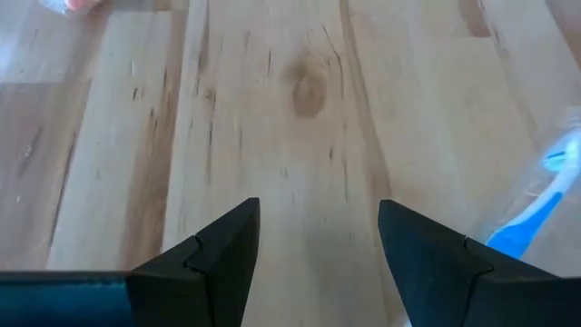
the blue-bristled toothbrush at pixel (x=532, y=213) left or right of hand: right
